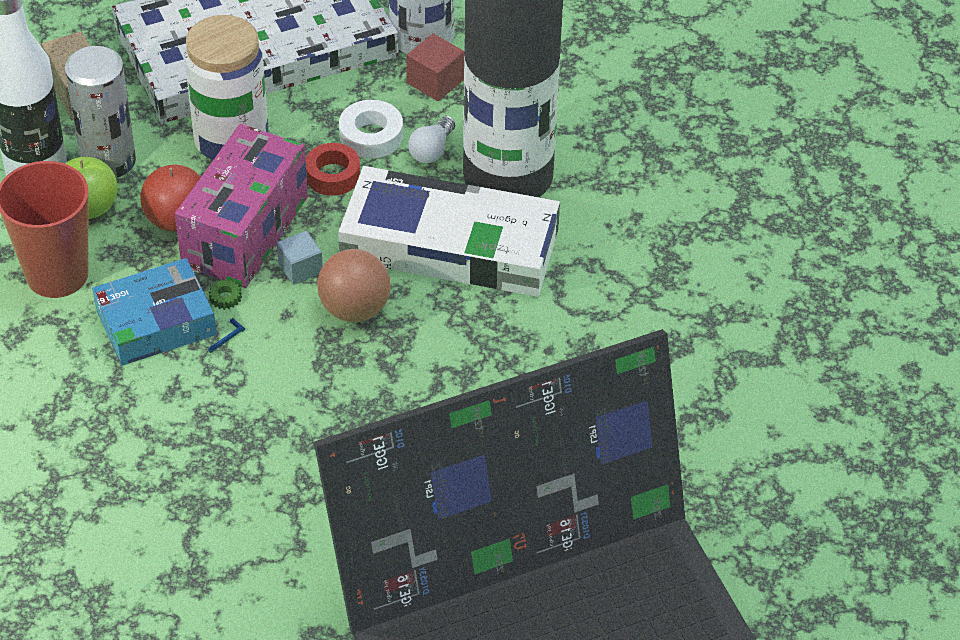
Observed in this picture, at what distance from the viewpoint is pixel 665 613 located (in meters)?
1.906

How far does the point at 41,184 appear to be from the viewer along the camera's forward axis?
83.04 inches

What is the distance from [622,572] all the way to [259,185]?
50.5cm

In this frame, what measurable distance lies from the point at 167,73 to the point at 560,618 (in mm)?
723

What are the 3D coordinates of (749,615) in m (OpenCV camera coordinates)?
(0.224, 0.245, 1.920)

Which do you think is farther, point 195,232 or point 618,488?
point 195,232

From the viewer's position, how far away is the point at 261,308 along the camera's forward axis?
212.9 cm

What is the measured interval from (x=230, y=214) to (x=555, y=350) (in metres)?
0.321

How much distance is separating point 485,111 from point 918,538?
1.812 feet

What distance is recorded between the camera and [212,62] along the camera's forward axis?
2.146 m

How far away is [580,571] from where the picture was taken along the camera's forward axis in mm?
1930

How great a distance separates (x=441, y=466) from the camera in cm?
184.8

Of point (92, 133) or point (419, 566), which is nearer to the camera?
point (419, 566)

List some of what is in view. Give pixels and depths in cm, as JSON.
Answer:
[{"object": "box", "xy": [452, 230], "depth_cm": 214.1}, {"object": "jar", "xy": [224, 80], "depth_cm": 215.7}]

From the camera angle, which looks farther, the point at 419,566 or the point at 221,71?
the point at 221,71

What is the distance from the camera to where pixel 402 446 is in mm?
1826

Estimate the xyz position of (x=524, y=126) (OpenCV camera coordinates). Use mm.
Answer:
(41, -179, 2138)

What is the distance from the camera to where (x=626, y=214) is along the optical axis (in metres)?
2.212
